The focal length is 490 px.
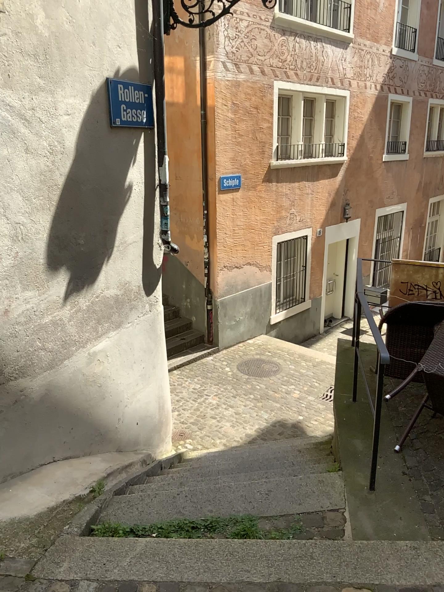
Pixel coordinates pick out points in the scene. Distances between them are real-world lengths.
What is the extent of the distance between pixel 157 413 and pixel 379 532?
90.6 inches

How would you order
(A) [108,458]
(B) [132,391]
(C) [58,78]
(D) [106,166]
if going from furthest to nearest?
(B) [132,391] → (A) [108,458] → (D) [106,166] → (C) [58,78]

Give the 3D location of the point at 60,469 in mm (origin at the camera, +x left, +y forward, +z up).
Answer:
(1048, 3170, -1128)

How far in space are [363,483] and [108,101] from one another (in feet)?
9.56

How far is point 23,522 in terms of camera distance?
256cm

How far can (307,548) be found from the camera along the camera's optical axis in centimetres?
231

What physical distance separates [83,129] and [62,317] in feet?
3.86

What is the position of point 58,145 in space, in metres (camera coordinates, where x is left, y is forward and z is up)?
(0.97, 2.88, 0.87)

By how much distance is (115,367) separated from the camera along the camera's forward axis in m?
3.75

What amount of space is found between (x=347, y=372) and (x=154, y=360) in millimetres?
1699

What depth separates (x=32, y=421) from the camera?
3.03 meters

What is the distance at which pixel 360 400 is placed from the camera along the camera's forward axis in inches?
160

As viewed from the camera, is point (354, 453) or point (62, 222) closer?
point (62, 222)

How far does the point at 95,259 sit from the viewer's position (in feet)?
10.9

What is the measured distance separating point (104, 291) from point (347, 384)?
2191mm

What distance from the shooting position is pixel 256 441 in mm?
4500

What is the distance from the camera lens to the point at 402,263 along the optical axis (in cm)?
471

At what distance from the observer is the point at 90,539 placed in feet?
7.95

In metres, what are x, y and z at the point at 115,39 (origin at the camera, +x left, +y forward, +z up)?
(0.71, 3.24, 1.68)

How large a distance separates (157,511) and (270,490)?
679 millimetres

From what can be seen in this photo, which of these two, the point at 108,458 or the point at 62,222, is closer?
the point at 62,222

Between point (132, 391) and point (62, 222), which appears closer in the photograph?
point (62, 222)

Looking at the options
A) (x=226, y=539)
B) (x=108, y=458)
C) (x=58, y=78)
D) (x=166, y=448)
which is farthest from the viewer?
(x=166, y=448)
